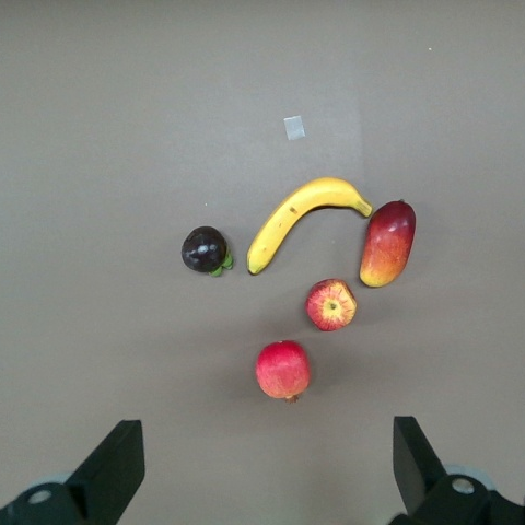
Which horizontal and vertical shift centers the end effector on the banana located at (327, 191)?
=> Right: 2 in, then up: 5 in.
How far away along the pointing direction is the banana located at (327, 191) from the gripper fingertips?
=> 16 in.
